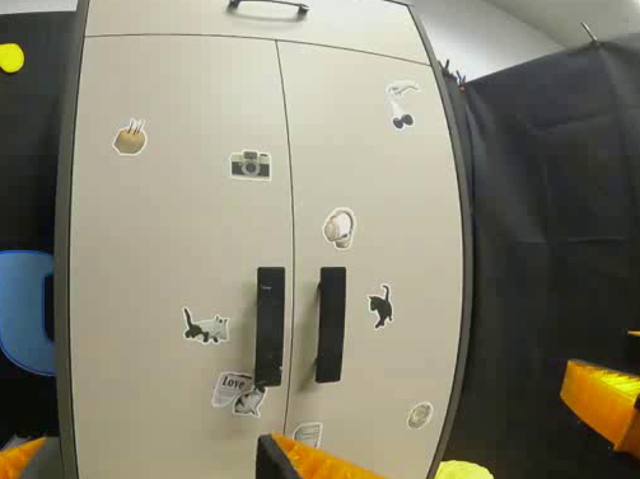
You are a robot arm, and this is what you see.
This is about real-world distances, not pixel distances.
Question: Pixel (69, 76) to pixel (132, 183), how far?
Answer: approx 0.177 m

Question: Pixel (284, 85) to pixel (354, 31), how far?
Answer: approx 0.179 m

Question: Pixel (276, 412) to pixel (328, 464), how far?
Answer: approx 0.363 m

Question: Out of pixel (284, 85) and pixel (328, 464), which one is the farther away?
Answer: The more distant is pixel (284, 85).

Question: Work out how far pixel (132, 183) is from the camera's viewpoint.
Answer: Looks like 0.407 m.

Question: quick q: pixel (69, 76) under 0.3 m from the cam? (yes/no)
Answer: No

